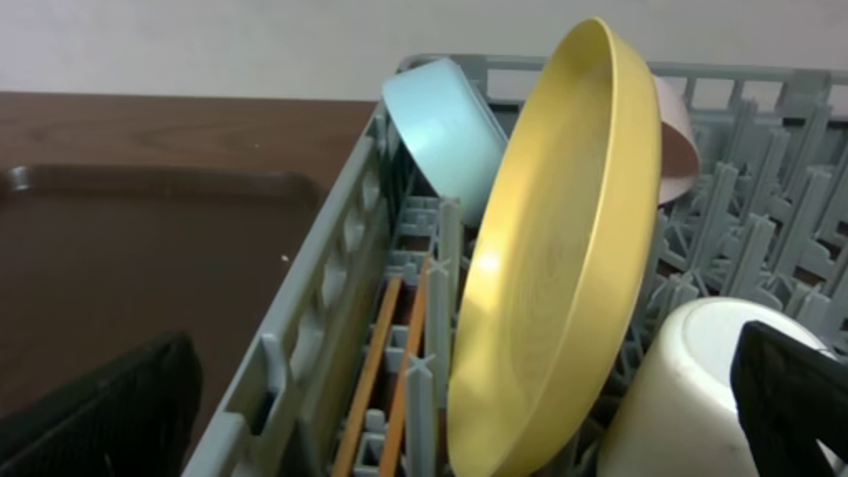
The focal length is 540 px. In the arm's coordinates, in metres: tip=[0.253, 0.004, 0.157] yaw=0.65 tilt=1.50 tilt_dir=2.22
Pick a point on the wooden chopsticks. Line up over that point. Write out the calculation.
Wooden chopsticks: at (366, 384)
Spot straight below the gripper: below the picture
Offset right in the picture ≈ -0.046 m
Offset up in the picture ≈ 0.117 m
Picture right, in the arm's axes = (cos(yaw), sin(yaw)) = (cos(0.65), sin(0.65)) = (0.796, 0.605)
Picture up, in the arm's axes = (-sin(yaw), cos(yaw)) = (-0.605, 0.796)
Move = offset right × picture right + offset up × picture up = -0.046 × (0.796, 0.605) + 0.117 × (-0.605, 0.796) = (-0.107, 0.065) m
Goal = tip + move = (0.253, 0.004) + (-0.107, 0.065) = (0.146, 0.069) m
Length of the move = √((-0.107)² + 0.065²) = 0.125 m
Lined up already (within 0.02 m)? 0.125 ≥ 0.02, so no
